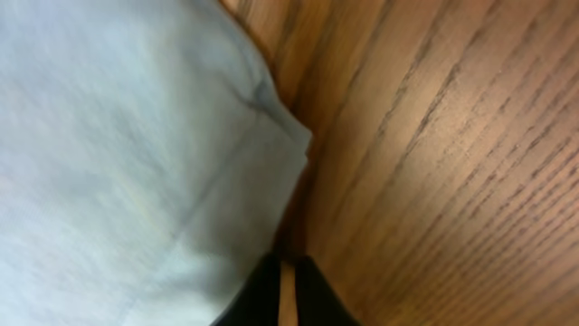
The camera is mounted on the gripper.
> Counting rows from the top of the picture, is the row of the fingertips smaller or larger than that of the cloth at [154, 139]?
Larger
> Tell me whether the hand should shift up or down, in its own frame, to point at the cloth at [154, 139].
Up
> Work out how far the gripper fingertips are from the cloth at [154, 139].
Around 5.7 cm
